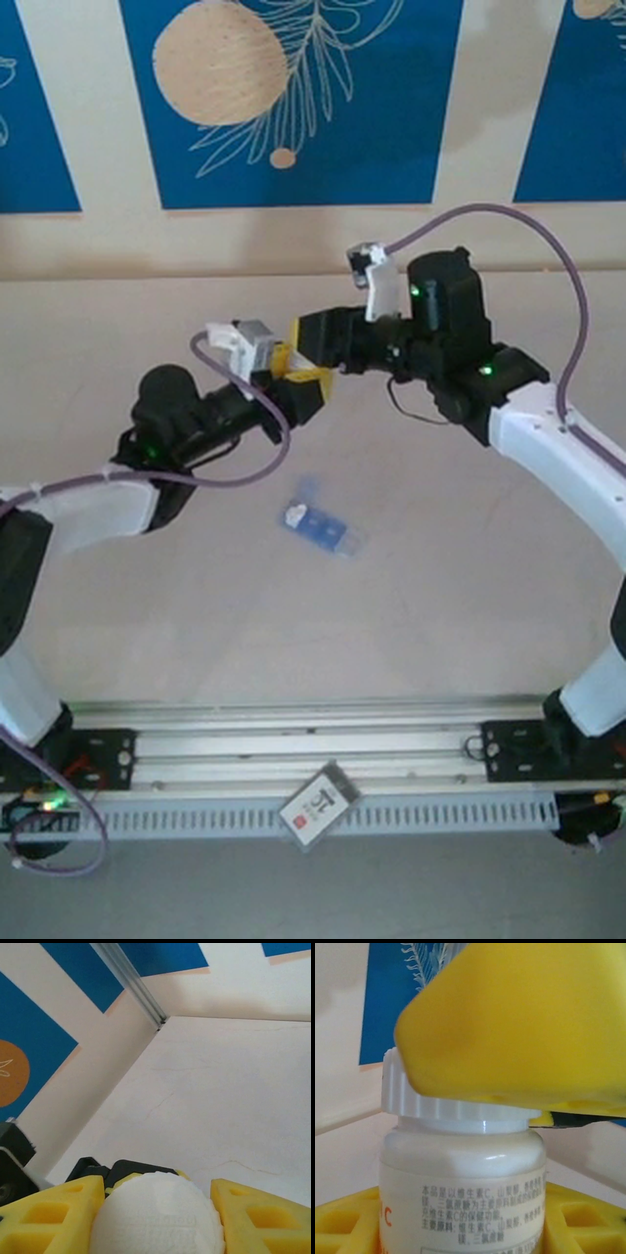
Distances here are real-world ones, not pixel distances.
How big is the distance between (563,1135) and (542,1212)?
2.120 ft

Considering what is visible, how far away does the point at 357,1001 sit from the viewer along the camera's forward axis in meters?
0.481

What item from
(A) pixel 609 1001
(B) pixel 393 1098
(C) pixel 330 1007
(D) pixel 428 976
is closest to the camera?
(A) pixel 609 1001

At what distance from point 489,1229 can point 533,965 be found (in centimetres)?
4.9

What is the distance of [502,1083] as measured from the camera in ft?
0.144

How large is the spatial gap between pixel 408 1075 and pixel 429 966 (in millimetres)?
665

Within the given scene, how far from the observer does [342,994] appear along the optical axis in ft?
1.470

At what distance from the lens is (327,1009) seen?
43.2 centimetres

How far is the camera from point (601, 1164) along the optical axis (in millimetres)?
638

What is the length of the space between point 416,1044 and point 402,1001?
0.598 metres

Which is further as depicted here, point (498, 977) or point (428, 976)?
point (428, 976)

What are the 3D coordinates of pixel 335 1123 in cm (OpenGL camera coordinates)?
(-29.5, -5.5, -53.8)

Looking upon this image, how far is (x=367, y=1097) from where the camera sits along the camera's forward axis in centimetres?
60.2

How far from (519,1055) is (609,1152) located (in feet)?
2.246

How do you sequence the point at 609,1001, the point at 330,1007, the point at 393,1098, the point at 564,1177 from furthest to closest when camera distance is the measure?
the point at 564,1177, the point at 330,1007, the point at 393,1098, the point at 609,1001

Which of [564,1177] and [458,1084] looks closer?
[458,1084]

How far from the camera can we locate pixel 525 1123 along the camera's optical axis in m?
0.064

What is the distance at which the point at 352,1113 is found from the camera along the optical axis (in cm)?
57.4

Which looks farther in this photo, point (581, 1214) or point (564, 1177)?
point (564, 1177)

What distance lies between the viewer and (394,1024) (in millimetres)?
593

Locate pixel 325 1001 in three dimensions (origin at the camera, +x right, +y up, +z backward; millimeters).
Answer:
(-251, 168, -424)

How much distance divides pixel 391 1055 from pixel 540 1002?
38 millimetres

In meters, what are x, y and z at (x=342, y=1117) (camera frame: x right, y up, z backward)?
(-0.286, -0.043, -0.553)
